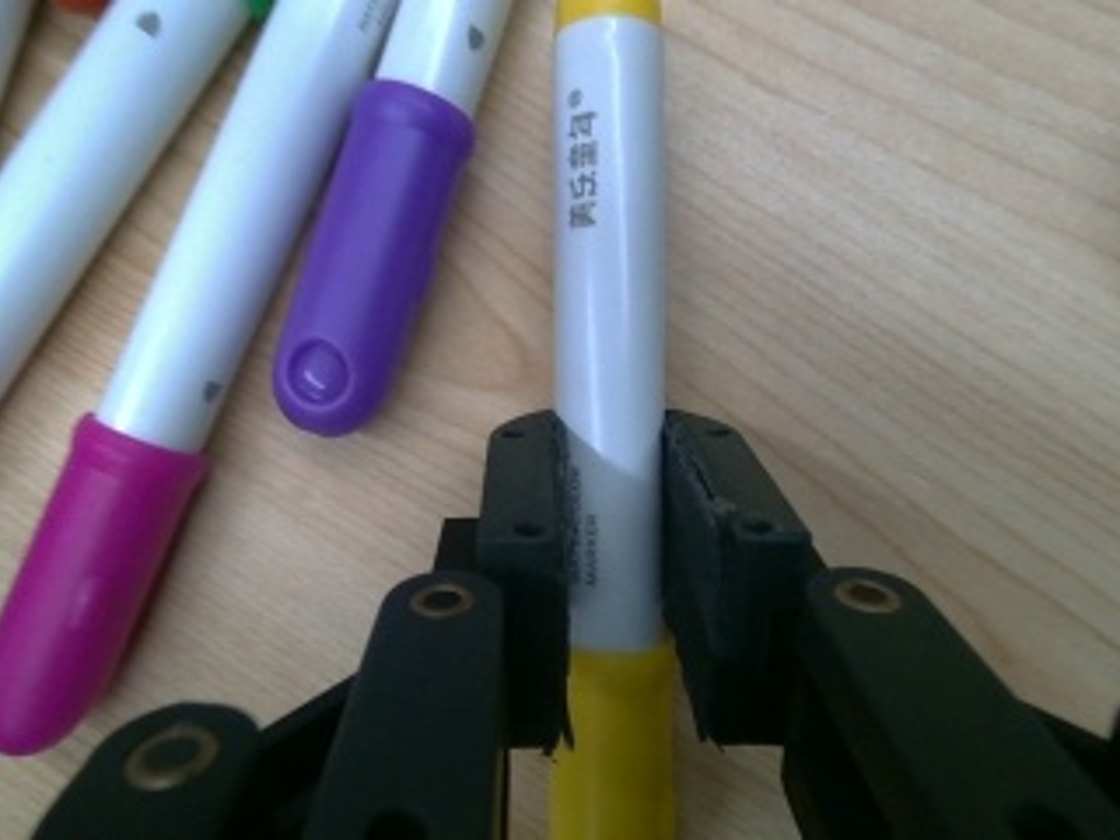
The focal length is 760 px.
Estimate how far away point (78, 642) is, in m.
0.101
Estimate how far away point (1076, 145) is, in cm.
11.0
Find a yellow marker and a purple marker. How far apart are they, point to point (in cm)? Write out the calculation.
Yellow marker: pixel (614, 775), depth ≈ 8.4 cm
Purple marker: pixel (407, 138), depth ≈ 9.9 cm
Difference across the image ≈ 8.0 cm
Depth difference = 9.9 - 8.4 = 1.5 cm
Distance = √(difference across the image² + depth difference²) = √(8.0² + 1.5²) = 8.1 cm
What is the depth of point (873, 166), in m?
0.111
